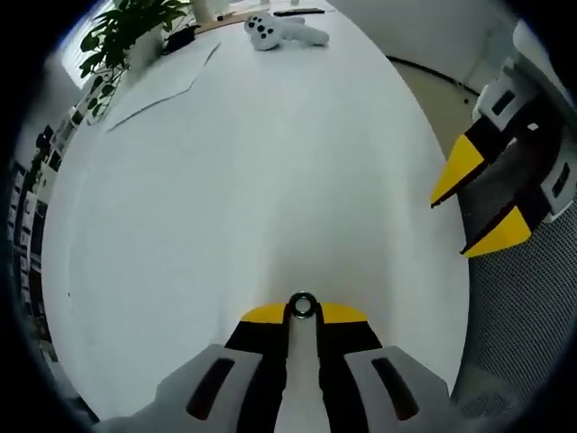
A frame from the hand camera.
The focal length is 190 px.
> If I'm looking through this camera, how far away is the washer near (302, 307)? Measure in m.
0.125 meters.
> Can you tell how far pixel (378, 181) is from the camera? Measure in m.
0.149 meters.
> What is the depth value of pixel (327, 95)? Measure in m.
0.181 meters.
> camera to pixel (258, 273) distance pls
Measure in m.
0.133 meters.
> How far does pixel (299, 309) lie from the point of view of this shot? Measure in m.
0.124 meters.
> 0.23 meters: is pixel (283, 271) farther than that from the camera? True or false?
False.
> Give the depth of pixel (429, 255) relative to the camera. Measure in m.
0.129 meters.
